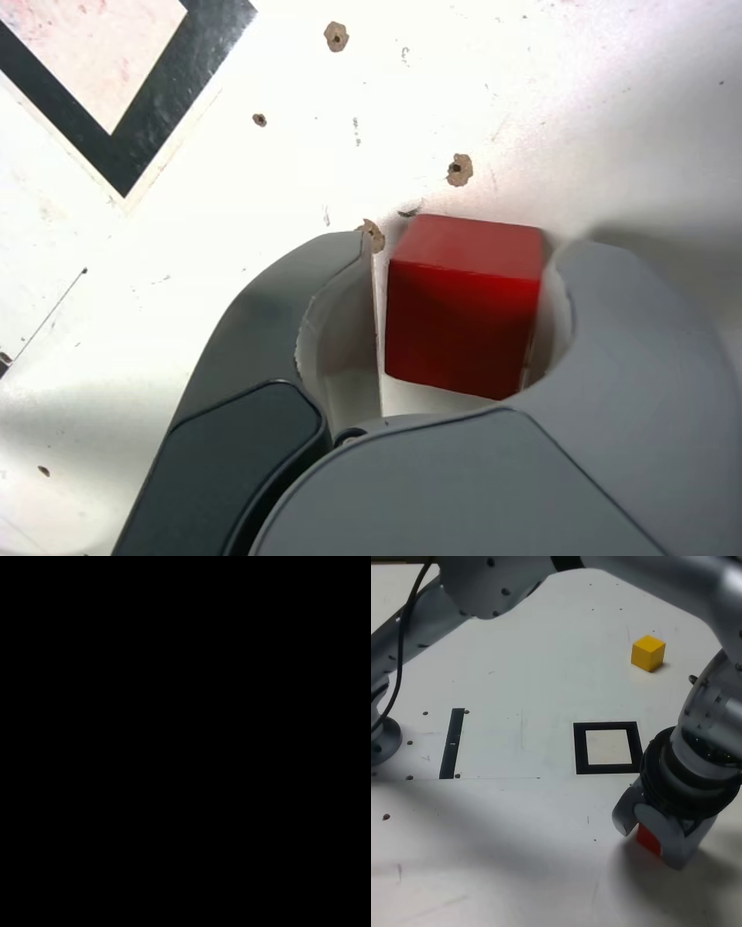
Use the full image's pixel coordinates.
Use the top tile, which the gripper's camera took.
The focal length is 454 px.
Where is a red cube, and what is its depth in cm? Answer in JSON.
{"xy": [464, 302], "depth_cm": 11.6}
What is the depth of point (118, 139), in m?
0.177
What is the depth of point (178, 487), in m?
0.061
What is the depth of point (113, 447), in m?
0.280
